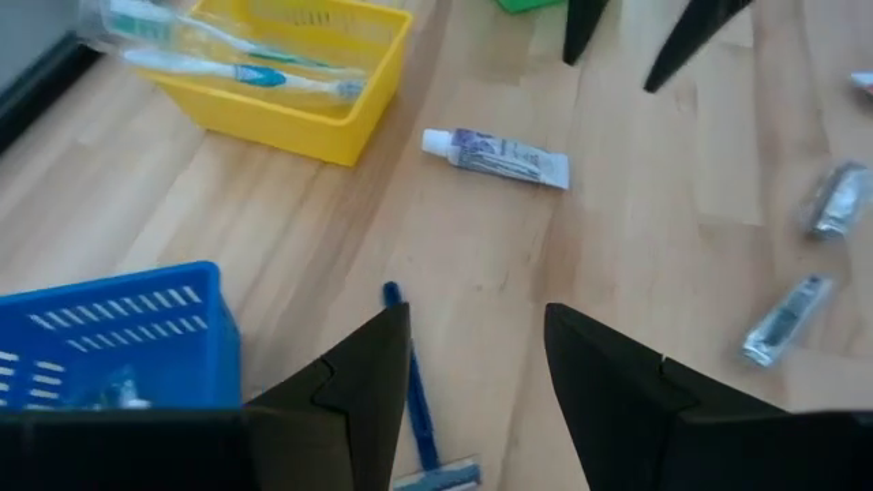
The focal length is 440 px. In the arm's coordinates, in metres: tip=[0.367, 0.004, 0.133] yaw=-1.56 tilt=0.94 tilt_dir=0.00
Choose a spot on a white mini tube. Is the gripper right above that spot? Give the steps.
White mini tube: at (498, 156)
Where the gripper would land: (457, 437)
Offset right in the picture ≈ 0.029 m
Offset up in the picture ≈ 0.167 m
Picture right, in the arm's axes = (cos(yaw), sin(yaw)) = (cos(-1.56), sin(-1.56)) = (0.011, -1.000)
Picture up, in the arm's axes = (-sin(yaw), cos(yaw)) = (1.000, 0.011)
Move = offset right * picture right + offset up * picture up = 0.029 * (0.011, -1.000) + 0.167 * (1.000, 0.011) = (0.167, -0.027) m
New position = tip + move = (0.367, 0.004) + (0.167, -0.027) = (0.534, -0.023) m
Distance to move = sqrt(0.167^2 + (-0.027)^2) = 0.169 m
Lined up (within 0.02 m)? 0.169 >= 0.02, so no
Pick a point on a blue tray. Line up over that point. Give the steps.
Blue tray: at (117, 334)
Where the gripper would land: (457, 437)
Offset right in the picture ≈ -0.177 m
Offset up in the picture ≈ 0.045 m
Picture right, in the arm's axes = (cos(yaw), sin(yaw)) = (cos(-1.56), sin(-1.56)) = (0.011, -1.000)
Picture up, in the arm's axes = (-sin(yaw), cos(yaw)) = (1.000, 0.011)
Move = offset right * picture right + offset up * picture up = -0.177 * (0.011, -1.000) + 0.045 * (1.000, 0.011) = (0.043, 0.177) m
New position = tip + move = (0.367, 0.004) + (0.043, 0.177) = (0.410, 0.181) m
Distance to move = sqrt(0.043^2 + 0.177^2) = 0.182 m
Lined up before the move (within 0.02 m)? 0.182 >= 0.02, so no
